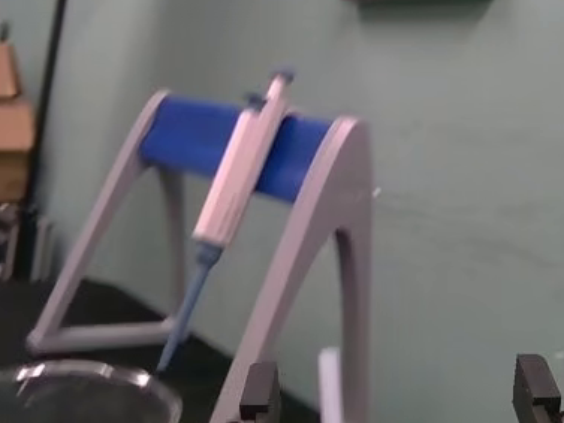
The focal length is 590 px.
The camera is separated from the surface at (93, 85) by 1.640 m.
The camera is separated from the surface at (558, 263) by 0.660 m.
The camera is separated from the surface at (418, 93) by 0.824 m.
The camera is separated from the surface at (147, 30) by 1.430 m.
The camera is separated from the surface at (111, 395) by 0.311 m.
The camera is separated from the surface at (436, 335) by 0.790 m.
